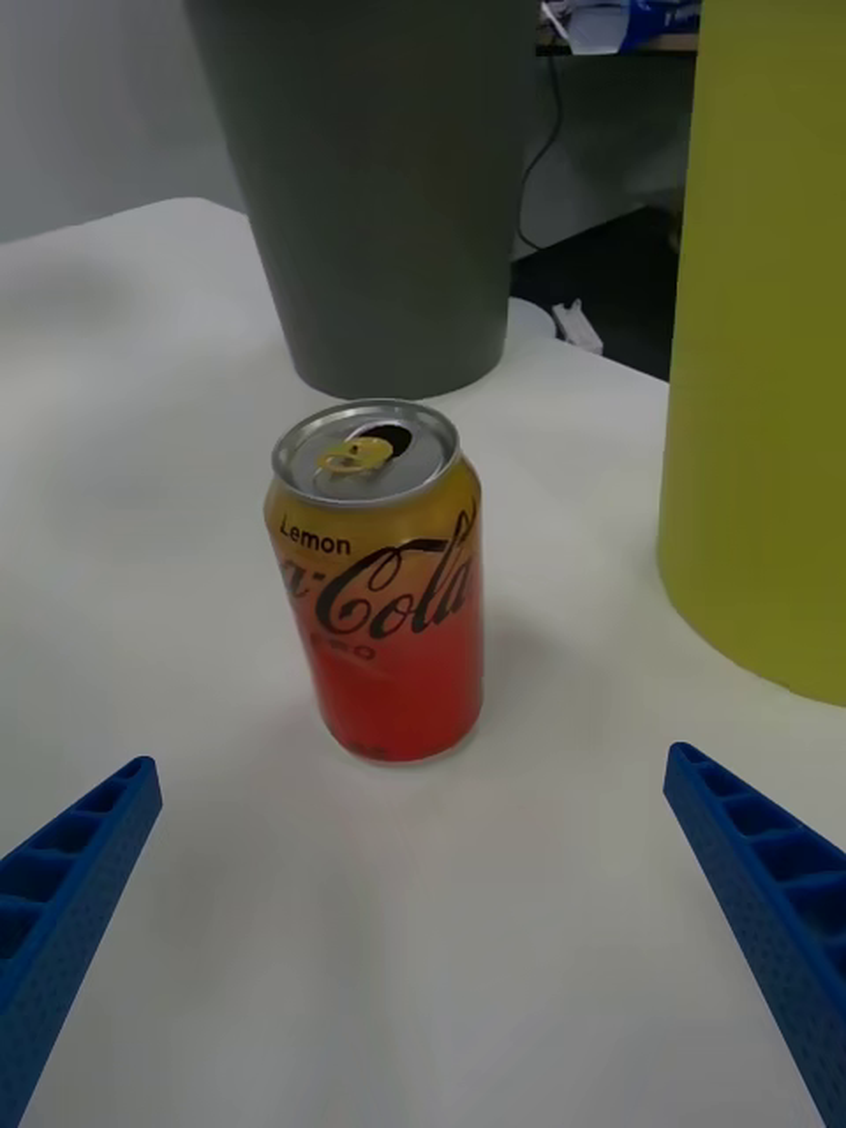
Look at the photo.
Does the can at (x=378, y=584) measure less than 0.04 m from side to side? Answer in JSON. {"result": false}
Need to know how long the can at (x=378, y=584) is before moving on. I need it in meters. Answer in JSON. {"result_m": 0.129}
